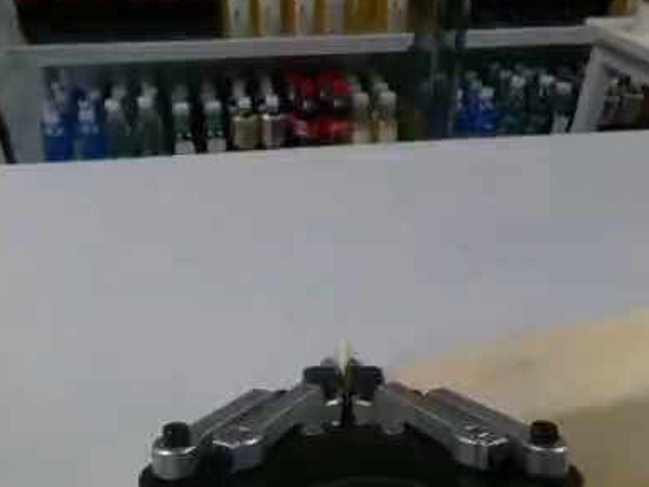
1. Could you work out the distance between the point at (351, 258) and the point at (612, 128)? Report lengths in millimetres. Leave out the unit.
1365
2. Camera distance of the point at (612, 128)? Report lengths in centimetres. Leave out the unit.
151.2
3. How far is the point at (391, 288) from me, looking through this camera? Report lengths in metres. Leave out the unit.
0.393
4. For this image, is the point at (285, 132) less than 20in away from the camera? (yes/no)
No
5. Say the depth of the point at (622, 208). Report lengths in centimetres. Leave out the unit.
50.1
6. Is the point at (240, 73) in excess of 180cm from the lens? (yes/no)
No
